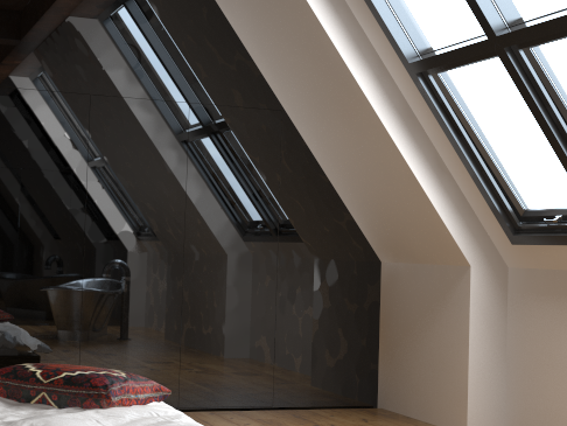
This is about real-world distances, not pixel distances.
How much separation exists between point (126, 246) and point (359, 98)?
1757 millimetres

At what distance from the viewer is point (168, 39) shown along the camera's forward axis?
6695 millimetres

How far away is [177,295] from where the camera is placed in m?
6.68

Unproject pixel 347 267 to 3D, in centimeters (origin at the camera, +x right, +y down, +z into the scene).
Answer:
(43, 38, 717)

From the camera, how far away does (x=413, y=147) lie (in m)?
6.14

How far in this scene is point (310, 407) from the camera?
7040 millimetres

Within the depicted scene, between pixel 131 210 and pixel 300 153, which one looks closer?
pixel 131 210

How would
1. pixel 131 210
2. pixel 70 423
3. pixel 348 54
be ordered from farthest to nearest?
pixel 131 210
pixel 348 54
pixel 70 423

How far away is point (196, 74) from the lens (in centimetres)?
677

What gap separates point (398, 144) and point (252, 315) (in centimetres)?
160

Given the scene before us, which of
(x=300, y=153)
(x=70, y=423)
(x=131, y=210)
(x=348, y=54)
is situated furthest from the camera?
(x=300, y=153)

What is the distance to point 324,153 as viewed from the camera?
6932 mm

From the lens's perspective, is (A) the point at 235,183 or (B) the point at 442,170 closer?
(B) the point at 442,170

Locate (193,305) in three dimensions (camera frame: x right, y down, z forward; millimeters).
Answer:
(-590, 600, 6721)

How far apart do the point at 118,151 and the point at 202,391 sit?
1654 millimetres

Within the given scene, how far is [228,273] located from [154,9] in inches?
70.4

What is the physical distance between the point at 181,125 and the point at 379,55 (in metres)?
1.43

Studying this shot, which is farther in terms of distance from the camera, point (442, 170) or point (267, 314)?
point (267, 314)

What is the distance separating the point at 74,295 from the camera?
6413 millimetres

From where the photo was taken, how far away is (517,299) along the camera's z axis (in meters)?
6.29

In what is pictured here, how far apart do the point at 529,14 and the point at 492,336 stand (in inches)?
86.2

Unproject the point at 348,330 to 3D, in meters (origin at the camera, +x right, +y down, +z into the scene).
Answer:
(0.44, 0.81, 7.16)

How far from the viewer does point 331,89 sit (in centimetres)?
630
